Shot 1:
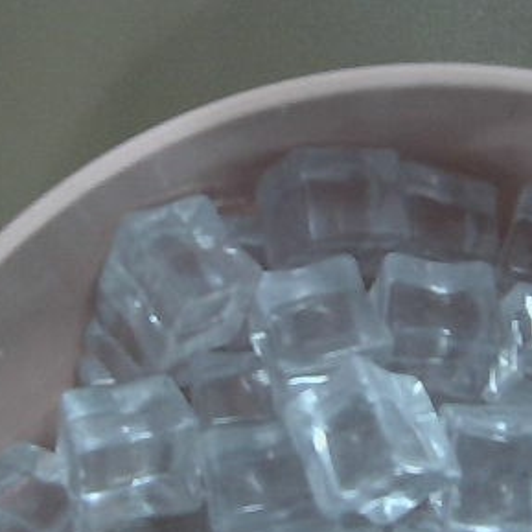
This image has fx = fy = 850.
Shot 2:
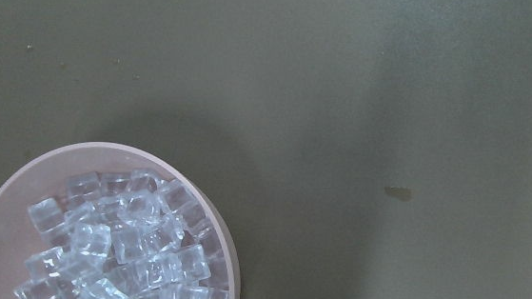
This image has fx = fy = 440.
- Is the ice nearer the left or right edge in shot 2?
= left
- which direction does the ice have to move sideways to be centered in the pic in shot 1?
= left
